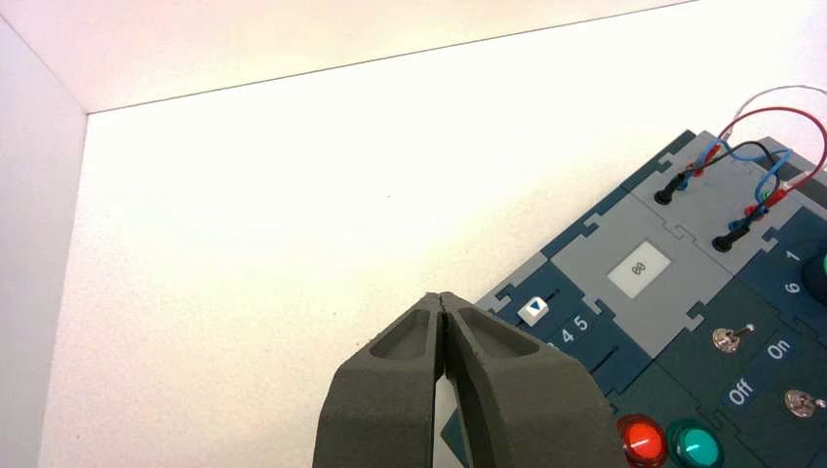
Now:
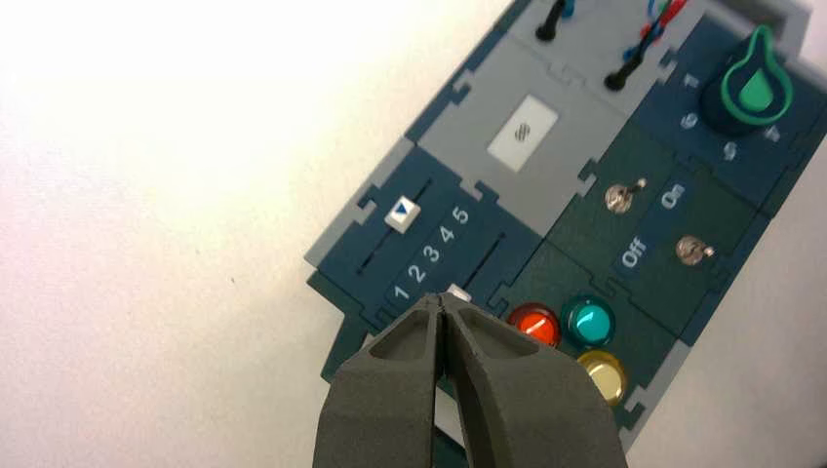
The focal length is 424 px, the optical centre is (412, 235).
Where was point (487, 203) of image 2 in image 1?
[604, 318]
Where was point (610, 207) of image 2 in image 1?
[718, 345]
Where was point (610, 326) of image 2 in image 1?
[717, 455]
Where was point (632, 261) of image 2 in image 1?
[739, 400]
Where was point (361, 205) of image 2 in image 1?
[498, 297]
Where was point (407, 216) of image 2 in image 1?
[538, 312]
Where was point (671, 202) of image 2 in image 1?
[777, 354]
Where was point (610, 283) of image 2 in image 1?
[717, 415]
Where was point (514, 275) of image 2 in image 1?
[625, 385]
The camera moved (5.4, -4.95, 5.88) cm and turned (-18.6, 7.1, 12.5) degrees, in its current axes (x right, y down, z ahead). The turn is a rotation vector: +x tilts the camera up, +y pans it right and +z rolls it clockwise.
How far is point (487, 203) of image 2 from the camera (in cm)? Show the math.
In image 1: (604, 318)
Lens distortion: small
With the camera's turn undone = (604, 318) rotated by (18.6, -7.1, -12.5) degrees = (542, 143)
Disparity in y = 143 − 203 = -60 px
Pixels from centre = 143 − 235 = -92 px
Depth = (focal length × move down − pixels from centre × move ahead) / disparity = (424 × (-4.95) − (-92) × 5.88) / (-60) = (-2098.8 − (-540.96)) / (-60) = -1557.84 / (-60) = 26.0 cm
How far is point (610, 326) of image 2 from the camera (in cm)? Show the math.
In image 1: (717, 455)
Lens distortion: small
With the camera's turn undone = (717, 455) rotated by (18.6, -7.1, -12.5) degrees = (644, 239)
Disparity in y = 239 − 326 = -87 px
Pixels from centre = 239 − 235 = 4 px
Depth = (focal length × move down − pixels from centre × move ahead) / disparity = (424 × (-4.95) − 4 × 5.88) / (-87) = (-2098.8 − 23.52) / (-87) = -2122.32 / (-87) = 24.4 cm
